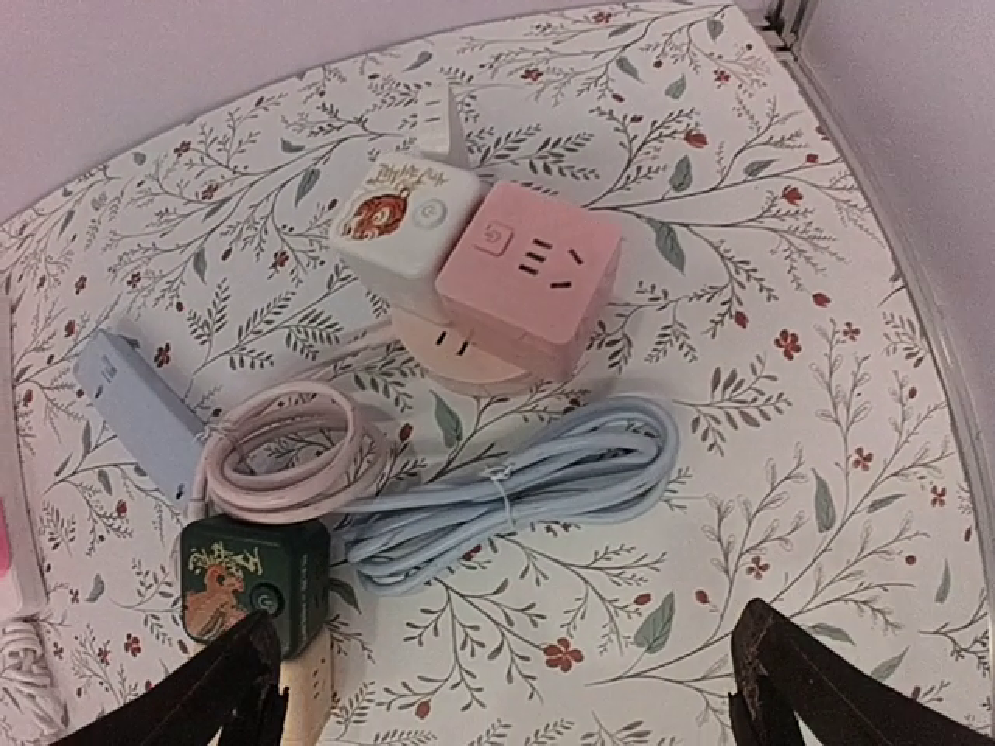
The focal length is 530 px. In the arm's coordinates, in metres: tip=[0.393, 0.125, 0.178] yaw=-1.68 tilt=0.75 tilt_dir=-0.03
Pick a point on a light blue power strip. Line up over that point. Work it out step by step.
Light blue power strip: pixel (140, 407)
Spot straight below the gripper: (530, 578)
Offset right in the picture ≈ -0.234 m
Offset up in the picture ≈ 0.088 m
Picture right, in the arm's axes = (cos(yaw), sin(yaw)) = (cos(-1.68), sin(-1.68)) = (-0.109, -0.994)
Picture up, in the arm's axes = (-sin(yaw), cos(yaw)) = (0.994, -0.109)
Move = offset right * picture right + offset up * picture up = -0.234 * (-0.109, -0.994) + 0.088 * (0.994, -0.109) = (0.113, 0.223) m
New position = tip + move = (0.393, 0.125) + (0.113, 0.223) = (0.506, 0.348) m
Distance to move = sqrt(0.113^2 + 0.223^2) = 0.250 m
Lined up to begin with (within 0.02 m)? 0.250 >= 0.02, so no
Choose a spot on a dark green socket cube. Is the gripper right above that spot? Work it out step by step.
Dark green socket cube: pixel (243, 568)
Spot straight below the gripper: (530, 578)
Offset right in the picture ≈ -0.116 m
Offset up in the picture ≈ 0.004 m
Picture right, in the arm's axes = (cos(yaw), sin(yaw)) = (cos(-1.68), sin(-1.68)) = (-0.109, -0.994)
Picture up, in the arm's axes = (-sin(yaw), cos(yaw)) = (0.994, -0.109)
Move = offset right * picture right + offset up * picture up = -0.116 * (-0.109, -0.994) + 0.004 * (0.994, -0.109) = (0.017, 0.115) m
New position = tip + move = (0.393, 0.125) + (0.017, 0.115) = (0.410, 0.240) m
Distance to move = sqrt(0.017^2 + 0.115^2) = 0.116 m
Lined up (within 0.02 m)? 0.116 >= 0.02, so no
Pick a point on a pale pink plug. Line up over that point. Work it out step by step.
Pale pink plug: pixel (526, 278)
Spot straight below the gripper: (530, 578)
Offset right in the picture ≈ 0.004 m
Offset up in the picture ≈ 0.117 m
Picture right, in the arm's axes = (cos(yaw), sin(yaw)) = (cos(-1.68), sin(-1.68)) = (-0.109, -0.994)
Picture up, in the arm's axes = (-sin(yaw), cos(yaw)) = (0.994, -0.109)
Move = offset right * picture right + offset up * picture up = 0.004 * (-0.109, -0.994) + 0.117 * (0.994, -0.109) = (0.116, -0.017) m
New position = tip + move = (0.393, 0.125) + (0.116, -0.017) = (0.509, 0.108) m
Distance to move = sqrt(0.116^2 + (-0.017)^2) = 0.117 m
Lined up to begin with (within 0.02 m)? 0.117 >= 0.02, so no
